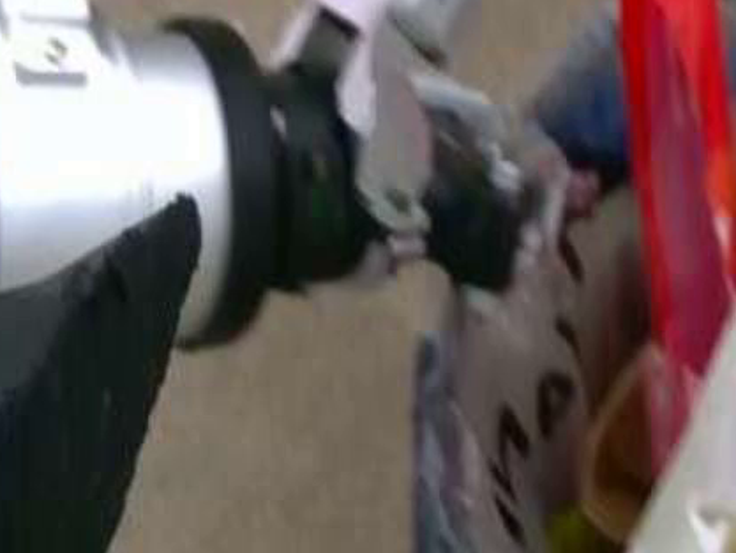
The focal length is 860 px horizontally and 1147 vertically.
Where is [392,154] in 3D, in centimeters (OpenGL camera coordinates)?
(0.8, 2.9, -26.9)

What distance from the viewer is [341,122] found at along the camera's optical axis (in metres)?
0.26

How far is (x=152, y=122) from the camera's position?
226 millimetres

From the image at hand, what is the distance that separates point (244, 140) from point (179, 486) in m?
0.47

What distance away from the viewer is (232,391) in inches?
27.84

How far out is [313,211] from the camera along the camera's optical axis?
258 millimetres

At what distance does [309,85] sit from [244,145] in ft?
0.11

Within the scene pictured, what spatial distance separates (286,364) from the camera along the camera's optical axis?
2.329 ft

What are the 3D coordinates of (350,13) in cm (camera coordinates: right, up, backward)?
(-0.5, 6.3, -27.5)

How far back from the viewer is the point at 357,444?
26.40 inches

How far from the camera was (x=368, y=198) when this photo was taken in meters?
0.27

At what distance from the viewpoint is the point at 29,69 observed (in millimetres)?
214

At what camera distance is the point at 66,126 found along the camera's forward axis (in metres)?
0.21

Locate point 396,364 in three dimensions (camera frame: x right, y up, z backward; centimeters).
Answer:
(2.4, -5.2, -69.0)
